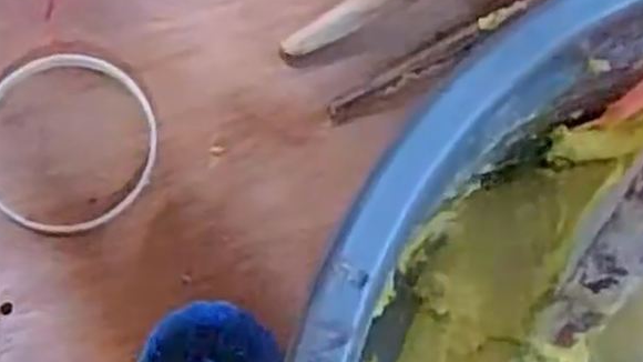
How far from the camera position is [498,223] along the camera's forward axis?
0.441m

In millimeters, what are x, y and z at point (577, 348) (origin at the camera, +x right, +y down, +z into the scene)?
(100, 65, 359)

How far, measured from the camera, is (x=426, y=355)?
424 mm

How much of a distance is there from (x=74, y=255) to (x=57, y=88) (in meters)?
0.086

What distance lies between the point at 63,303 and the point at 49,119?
9.2 centimetres

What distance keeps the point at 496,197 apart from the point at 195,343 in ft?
0.558

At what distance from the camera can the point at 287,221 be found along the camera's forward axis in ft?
1.466

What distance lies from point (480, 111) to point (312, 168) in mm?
174

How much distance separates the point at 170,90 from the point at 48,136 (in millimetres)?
67

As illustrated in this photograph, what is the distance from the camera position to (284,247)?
1.458 ft

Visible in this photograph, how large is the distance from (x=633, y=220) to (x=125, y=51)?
26.0 cm

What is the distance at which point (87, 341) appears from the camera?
413mm

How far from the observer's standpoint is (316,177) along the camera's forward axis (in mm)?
451

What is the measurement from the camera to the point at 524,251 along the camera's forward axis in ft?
1.383

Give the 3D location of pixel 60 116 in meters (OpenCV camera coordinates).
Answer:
(-0.133, -0.033, 0.427)

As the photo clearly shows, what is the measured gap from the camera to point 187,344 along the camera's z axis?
37.2cm

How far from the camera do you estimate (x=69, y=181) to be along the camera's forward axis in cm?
42.4

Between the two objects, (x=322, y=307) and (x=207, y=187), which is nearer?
(x=322, y=307)

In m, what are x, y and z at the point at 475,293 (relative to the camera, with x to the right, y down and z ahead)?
(0.071, 0.052, 0.421)
